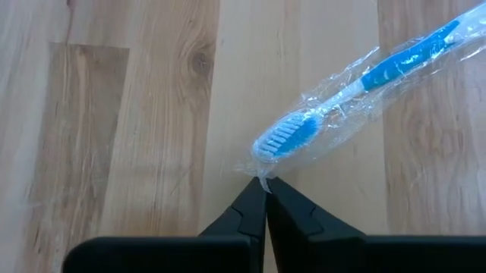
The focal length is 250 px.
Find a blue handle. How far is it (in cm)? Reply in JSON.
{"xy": [400, 63], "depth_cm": 13.1}
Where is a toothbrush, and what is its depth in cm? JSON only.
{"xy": [292, 133], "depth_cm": 11.6}
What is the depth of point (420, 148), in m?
0.123
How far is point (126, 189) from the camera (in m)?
0.114
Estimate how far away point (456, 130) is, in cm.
12.5
